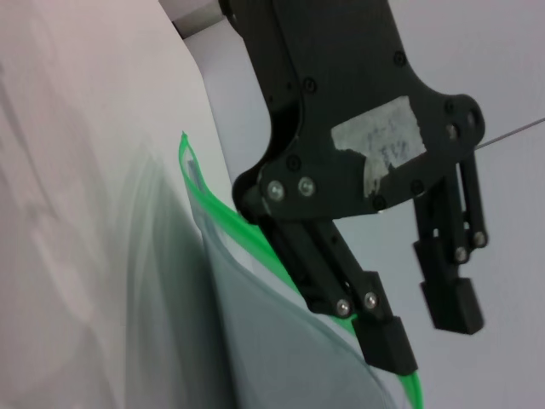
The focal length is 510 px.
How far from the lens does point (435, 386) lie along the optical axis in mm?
474

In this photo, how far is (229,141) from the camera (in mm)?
711

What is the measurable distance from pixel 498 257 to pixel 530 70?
212 millimetres

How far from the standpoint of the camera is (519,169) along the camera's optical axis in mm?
518

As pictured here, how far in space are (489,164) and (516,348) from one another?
183 mm

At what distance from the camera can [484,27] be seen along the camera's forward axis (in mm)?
595

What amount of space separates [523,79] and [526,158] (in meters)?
0.094

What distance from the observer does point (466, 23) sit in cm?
60.5

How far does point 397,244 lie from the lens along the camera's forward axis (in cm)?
53.6

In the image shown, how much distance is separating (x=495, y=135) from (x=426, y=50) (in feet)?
0.457

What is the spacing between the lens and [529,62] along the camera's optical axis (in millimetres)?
560

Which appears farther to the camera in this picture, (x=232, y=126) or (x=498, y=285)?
(x=232, y=126)

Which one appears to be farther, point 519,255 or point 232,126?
point 232,126

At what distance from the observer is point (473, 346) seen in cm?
47.4

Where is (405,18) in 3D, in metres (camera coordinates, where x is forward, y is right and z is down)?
(0.637, 0.156, -0.230)

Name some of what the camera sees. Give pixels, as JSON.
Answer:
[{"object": "zipper", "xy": [226, 217]}, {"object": "bag", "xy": [281, 341]}]

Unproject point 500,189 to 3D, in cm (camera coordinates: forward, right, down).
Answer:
(51.8, 22.1, -1.6)
